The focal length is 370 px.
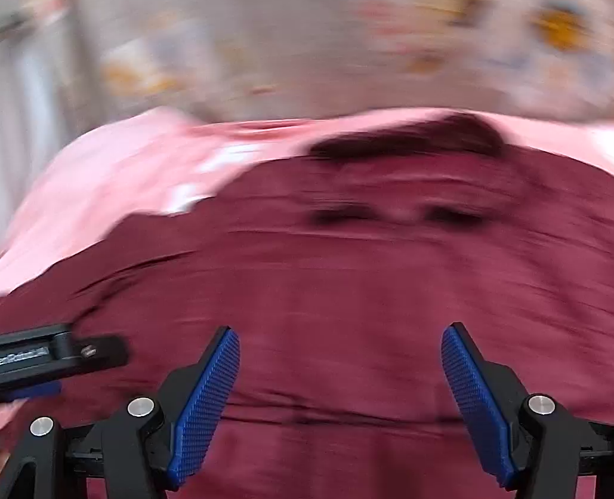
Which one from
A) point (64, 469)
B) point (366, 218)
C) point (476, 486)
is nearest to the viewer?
point (64, 469)

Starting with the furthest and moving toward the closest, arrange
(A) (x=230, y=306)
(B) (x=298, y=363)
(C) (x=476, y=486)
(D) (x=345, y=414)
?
(A) (x=230, y=306), (B) (x=298, y=363), (D) (x=345, y=414), (C) (x=476, y=486)

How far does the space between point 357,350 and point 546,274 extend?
0.468 feet

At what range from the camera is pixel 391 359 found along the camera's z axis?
211 millimetres

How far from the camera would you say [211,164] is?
0.556 metres

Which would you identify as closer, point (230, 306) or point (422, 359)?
point (422, 359)

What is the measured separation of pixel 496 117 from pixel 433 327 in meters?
0.363

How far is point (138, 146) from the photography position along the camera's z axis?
58.5cm

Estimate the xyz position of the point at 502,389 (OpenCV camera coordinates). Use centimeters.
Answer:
(4.7, 3.5, 7.7)

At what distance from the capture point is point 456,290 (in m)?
0.240

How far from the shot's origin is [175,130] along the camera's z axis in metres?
0.636

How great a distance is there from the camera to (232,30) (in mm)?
485

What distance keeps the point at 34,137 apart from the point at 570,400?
88.6cm

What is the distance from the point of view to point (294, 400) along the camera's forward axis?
20.0 cm

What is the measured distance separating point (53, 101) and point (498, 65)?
2.681 feet

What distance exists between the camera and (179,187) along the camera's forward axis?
0.524 meters

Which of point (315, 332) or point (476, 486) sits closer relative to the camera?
point (476, 486)

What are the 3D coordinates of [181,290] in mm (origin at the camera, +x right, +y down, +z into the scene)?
(-109, 36, 310)

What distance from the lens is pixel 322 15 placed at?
418mm

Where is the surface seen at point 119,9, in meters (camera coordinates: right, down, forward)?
(-0.352, -0.426, 0.505)

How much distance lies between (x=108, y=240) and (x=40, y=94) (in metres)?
0.465

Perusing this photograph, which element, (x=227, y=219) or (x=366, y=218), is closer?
(x=366, y=218)

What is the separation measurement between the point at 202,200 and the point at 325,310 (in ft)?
0.849
